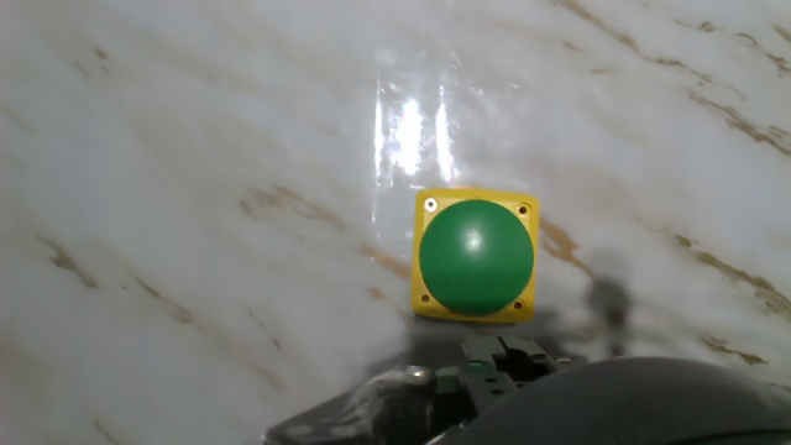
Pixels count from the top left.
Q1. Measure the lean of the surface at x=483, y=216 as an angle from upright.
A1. 82 degrees

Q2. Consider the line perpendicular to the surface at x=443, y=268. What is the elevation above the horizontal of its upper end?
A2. 76 degrees

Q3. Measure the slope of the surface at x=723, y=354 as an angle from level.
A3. 0 degrees

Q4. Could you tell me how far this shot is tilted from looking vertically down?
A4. 3 degrees

